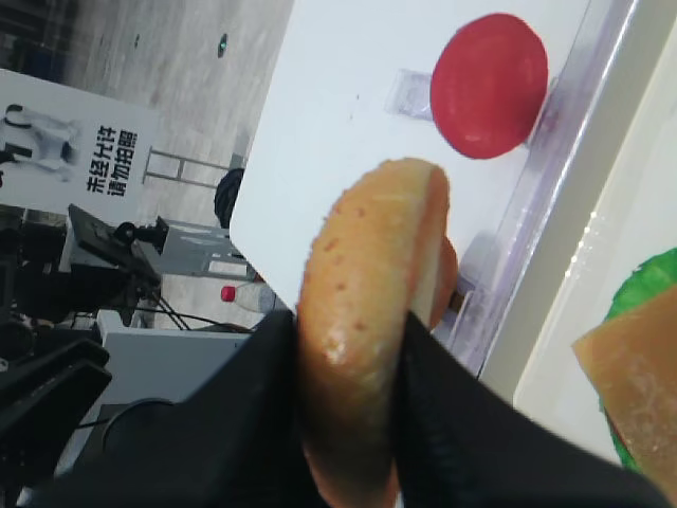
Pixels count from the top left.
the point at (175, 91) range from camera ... 4.06 metres
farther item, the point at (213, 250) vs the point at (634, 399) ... The point at (213, 250)
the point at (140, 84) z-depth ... 5.06 metres
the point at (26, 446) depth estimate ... 0.28 metres
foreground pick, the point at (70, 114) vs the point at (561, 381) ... The point at (561, 381)
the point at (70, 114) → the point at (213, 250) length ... 1.64 metres
